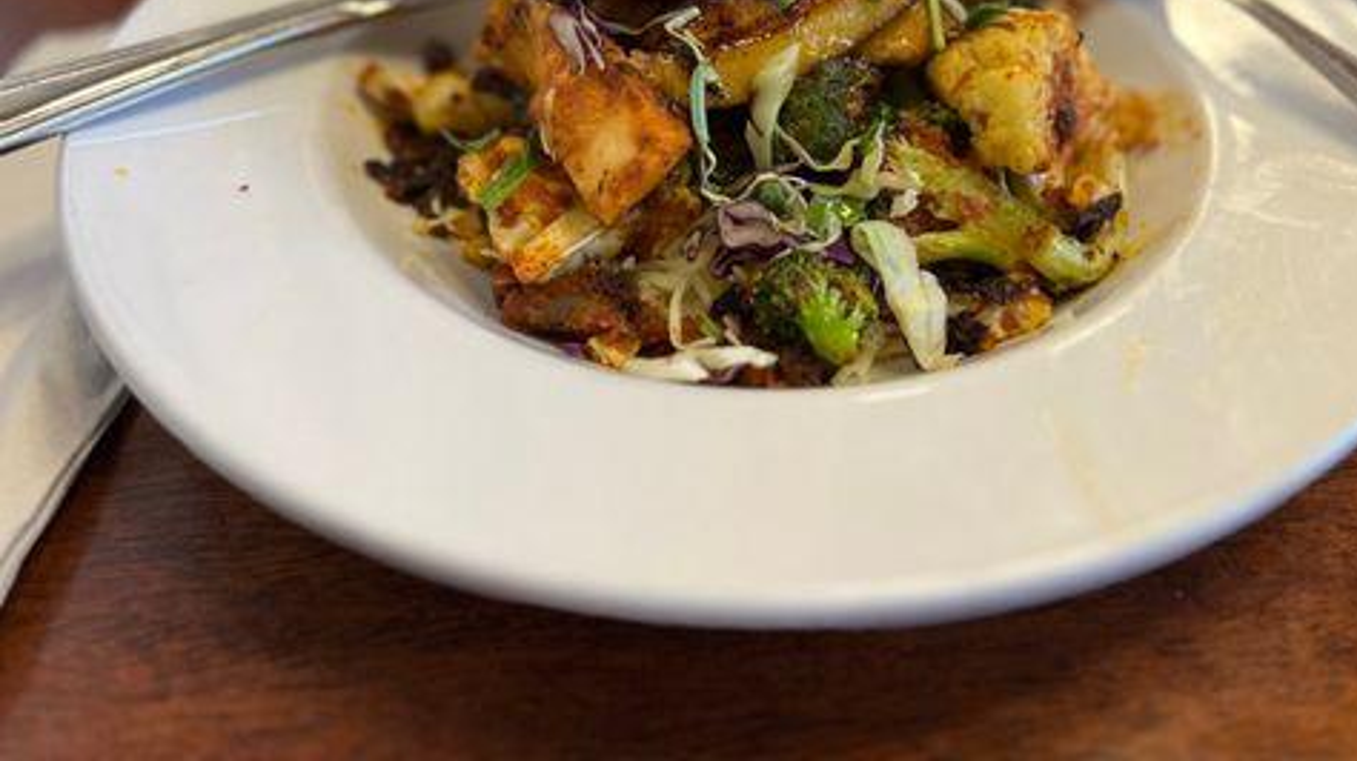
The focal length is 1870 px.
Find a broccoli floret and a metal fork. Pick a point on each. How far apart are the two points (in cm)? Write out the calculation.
Broccoli floret: pixel (994, 221), depth ≈ 38.9 cm
Metal fork: pixel (1346, 72), depth ≈ 39.9 cm
Difference in the image plane ≈ 8.3 cm
Depth difference = 39.9 − 38.9 = 1.0 cm
Straight-line distance = √(difference in the image plane² + depth difference²) = √(8.3² + 1.0²) = 8.4 cm
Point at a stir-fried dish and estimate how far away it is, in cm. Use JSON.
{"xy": [768, 118], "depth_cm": 38.0}
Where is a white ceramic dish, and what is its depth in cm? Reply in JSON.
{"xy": [748, 473], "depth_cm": 31.4}
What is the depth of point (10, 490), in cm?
34.0
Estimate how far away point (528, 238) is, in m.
0.374
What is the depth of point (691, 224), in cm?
38.8
